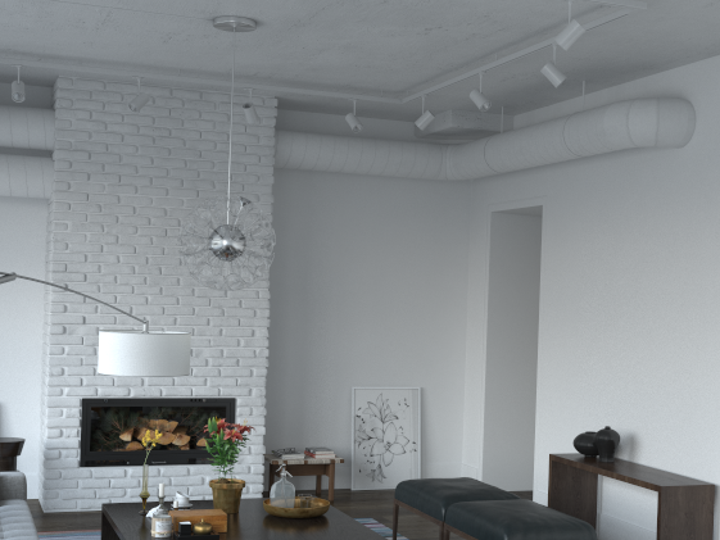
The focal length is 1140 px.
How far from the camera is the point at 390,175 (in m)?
9.60

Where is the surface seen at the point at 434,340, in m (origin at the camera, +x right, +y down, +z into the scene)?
(0.67, 0.63, 10.12)

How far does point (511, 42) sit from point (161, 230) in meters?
3.26

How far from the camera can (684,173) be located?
7.19m

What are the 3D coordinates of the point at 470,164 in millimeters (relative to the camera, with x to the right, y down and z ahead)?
(904, -859, 9292)

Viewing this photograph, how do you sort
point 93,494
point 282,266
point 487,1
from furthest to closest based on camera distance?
point 282,266 → point 93,494 → point 487,1

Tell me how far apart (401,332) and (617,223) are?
8.85 ft

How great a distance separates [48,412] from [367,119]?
364 cm

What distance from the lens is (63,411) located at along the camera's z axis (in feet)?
27.9

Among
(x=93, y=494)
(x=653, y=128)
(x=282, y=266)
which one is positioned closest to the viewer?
(x=653, y=128)

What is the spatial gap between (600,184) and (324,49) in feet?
7.53

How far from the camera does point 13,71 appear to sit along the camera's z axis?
8.44 m

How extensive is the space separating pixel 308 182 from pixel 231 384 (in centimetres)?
192

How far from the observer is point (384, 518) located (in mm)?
8528

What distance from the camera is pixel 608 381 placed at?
7.93m

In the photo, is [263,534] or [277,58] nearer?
[263,534]

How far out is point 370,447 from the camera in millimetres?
9834

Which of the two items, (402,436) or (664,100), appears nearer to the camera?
(664,100)

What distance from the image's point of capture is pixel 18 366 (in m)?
8.96

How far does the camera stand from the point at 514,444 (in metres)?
9.93

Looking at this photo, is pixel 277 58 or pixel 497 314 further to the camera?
pixel 497 314

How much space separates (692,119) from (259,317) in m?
3.70

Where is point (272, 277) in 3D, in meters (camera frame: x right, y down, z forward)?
(-0.73, 0.07, 9.64)
